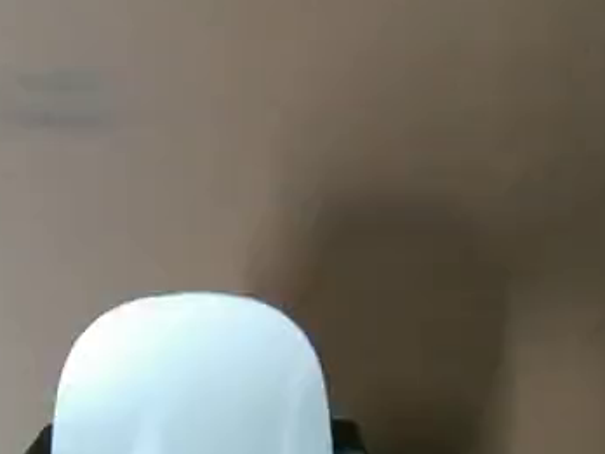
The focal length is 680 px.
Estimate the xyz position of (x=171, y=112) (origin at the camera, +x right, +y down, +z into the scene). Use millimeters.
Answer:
(-37, -33, 188)

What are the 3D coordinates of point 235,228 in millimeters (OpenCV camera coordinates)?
(-19, 0, 191)

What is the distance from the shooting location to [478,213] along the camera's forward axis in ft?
0.644

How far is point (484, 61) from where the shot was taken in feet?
0.638

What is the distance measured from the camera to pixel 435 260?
0.196 metres

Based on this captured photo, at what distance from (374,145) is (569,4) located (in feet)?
0.223

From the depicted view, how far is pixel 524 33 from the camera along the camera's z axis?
7.67 inches

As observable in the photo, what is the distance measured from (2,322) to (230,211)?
0.073 meters

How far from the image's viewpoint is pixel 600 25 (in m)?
0.196

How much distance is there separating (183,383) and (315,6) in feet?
0.369

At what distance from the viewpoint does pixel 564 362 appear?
200 millimetres

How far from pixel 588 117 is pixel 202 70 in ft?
0.361

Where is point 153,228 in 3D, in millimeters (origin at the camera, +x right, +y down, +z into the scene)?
(-43, 0, 189)

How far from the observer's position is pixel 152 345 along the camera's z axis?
13.7cm

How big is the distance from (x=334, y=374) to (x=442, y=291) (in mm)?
39

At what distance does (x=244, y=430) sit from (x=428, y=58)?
4.56 inches

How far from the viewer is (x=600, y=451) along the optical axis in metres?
0.201

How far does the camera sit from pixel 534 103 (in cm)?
19.6
